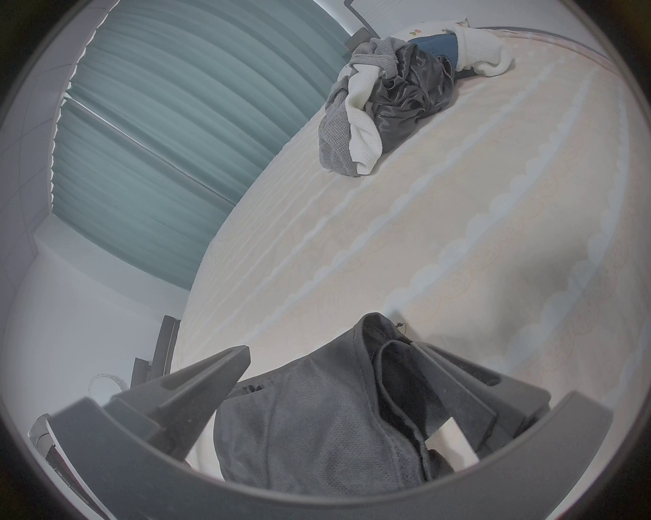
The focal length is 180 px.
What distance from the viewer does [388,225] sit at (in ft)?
0.535

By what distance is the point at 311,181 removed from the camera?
0.345 m

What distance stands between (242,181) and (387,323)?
5.493 ft

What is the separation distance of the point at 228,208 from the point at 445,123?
1787 millimetres

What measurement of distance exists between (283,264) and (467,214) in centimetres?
23.9

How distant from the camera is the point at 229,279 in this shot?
1.490ft

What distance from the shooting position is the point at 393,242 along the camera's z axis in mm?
152

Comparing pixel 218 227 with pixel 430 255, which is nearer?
pixel 430 255

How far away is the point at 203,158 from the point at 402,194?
167.6cm

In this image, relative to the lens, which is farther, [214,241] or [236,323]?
[214,241]

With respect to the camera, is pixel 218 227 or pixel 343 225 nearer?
pixel 343 225

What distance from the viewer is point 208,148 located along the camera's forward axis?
1117mm

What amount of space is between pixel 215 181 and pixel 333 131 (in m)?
1.575

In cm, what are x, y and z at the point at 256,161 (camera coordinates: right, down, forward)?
(-57.4, -82.7, 130.6)

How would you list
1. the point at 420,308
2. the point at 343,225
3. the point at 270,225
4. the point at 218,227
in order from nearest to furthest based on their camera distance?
the point at 420,308, the point at 343,225, the point at 270,225, the point at 218,227

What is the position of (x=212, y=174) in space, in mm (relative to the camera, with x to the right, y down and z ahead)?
(-984, -744, 1275)

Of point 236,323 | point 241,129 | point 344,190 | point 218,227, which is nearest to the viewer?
point 344,190

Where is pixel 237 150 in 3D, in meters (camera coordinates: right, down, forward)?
(-0.717, -0.896, 1.198)

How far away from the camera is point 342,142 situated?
0.687 feet

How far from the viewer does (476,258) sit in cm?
9.7

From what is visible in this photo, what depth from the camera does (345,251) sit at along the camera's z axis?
189 mm

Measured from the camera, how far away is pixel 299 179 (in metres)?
0.406
